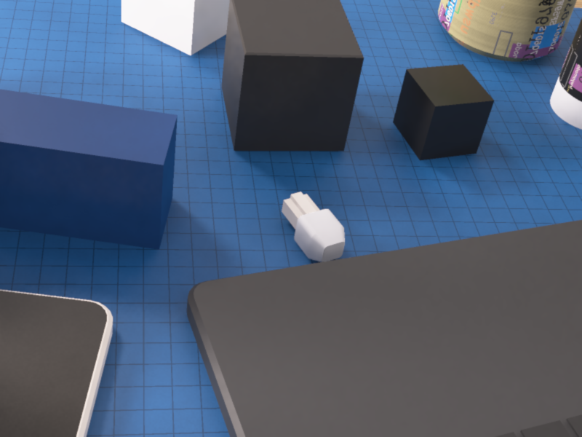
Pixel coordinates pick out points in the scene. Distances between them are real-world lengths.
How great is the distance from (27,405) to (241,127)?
0.170 m

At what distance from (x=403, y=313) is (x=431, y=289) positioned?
0.063 ft

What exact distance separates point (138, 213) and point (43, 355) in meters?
0.071

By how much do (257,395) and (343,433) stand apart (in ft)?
0.103

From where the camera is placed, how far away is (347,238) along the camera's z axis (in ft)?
1.262

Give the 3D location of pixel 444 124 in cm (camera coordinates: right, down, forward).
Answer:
(7.3, -4.5, 42.3)

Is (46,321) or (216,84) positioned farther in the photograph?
(216,84)

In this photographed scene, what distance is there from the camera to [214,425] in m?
0.304

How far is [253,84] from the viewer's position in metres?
0.395

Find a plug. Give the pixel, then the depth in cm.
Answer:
(314, 228), 36.4 cm

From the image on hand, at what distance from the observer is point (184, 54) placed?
1.567ft

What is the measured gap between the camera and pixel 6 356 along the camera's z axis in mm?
304

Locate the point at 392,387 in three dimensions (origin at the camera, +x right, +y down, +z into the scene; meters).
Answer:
(0.036, 0.059, 0.311)

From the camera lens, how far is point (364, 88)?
47.6cm

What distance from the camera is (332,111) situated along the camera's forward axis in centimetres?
41.3

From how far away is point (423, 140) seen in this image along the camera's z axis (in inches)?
16.86

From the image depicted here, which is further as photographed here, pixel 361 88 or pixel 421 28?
pixel 421 28
